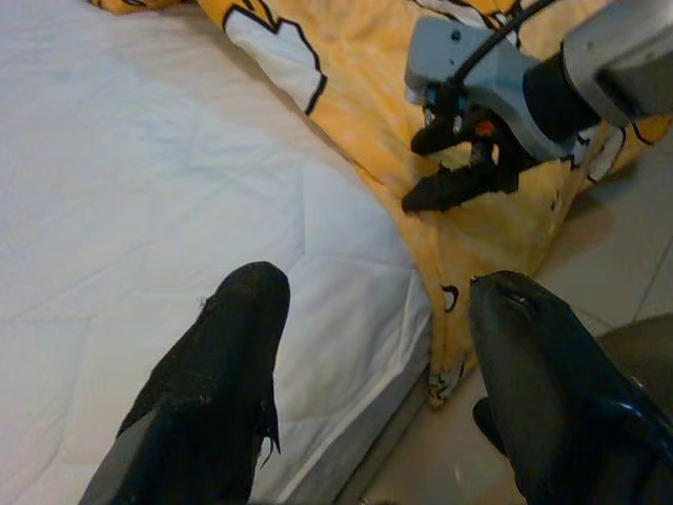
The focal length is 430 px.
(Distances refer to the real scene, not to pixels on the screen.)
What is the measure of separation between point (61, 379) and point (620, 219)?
1.02 metres

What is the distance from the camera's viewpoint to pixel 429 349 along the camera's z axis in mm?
459

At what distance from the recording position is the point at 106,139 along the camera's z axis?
0.35 m

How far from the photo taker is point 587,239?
0.89 metres

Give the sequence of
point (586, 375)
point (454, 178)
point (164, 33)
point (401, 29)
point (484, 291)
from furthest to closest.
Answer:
point (164, 33), point (401, 29), point (454, 178), point (484, 291), point (586, 375)

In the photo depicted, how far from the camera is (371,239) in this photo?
320 millimetres

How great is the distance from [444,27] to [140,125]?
263 mm

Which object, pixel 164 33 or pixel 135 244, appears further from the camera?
pixel 164 33

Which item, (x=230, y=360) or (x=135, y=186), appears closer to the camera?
(x=230, y=360)

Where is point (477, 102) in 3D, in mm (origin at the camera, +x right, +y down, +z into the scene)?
(76, -83, 238)

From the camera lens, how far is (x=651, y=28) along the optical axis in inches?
7.24

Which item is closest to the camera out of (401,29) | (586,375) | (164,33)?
(586,375)

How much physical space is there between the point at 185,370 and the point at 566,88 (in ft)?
0.75

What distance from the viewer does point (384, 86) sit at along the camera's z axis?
1.223ft

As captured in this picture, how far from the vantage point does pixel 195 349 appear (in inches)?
2.68

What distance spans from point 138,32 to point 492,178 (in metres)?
0.40

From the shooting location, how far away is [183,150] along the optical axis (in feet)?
1.14

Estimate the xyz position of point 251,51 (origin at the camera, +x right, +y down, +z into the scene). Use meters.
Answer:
(-0.075, -0.166, 0.354)

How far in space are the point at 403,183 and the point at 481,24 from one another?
0.18 m

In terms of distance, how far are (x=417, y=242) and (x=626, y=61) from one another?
18.0 centimetres

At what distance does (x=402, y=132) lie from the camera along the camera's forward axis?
36.7 centimetres

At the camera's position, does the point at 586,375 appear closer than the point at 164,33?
Yes

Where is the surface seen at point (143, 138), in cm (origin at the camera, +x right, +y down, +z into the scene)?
(-16.5, -9.3, 35.2)
